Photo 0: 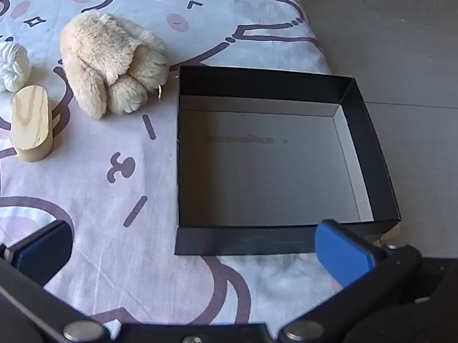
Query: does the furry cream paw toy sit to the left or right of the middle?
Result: left
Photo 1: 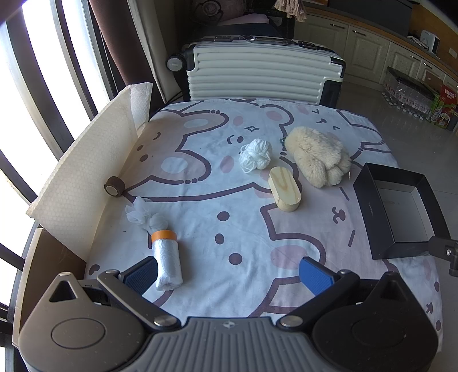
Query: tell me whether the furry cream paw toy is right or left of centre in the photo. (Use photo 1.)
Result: right
